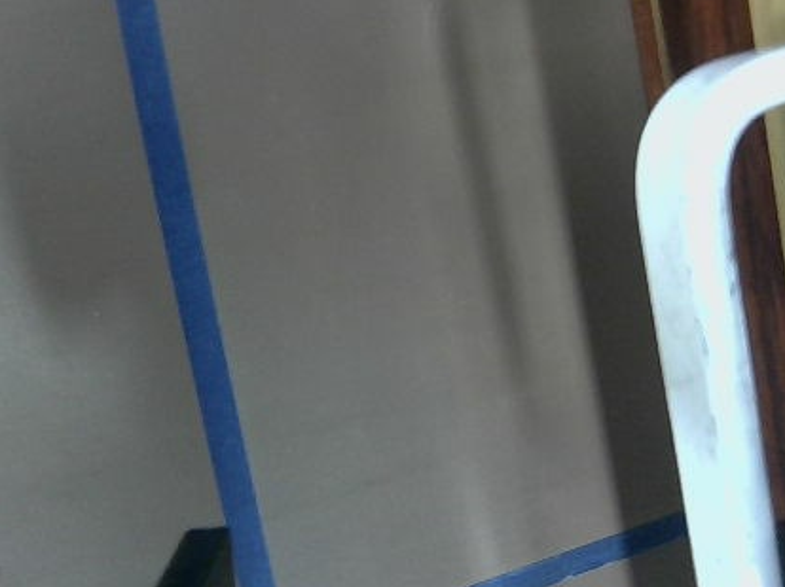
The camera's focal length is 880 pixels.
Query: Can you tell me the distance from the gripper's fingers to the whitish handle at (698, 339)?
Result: I'd put it at 0.054 m.
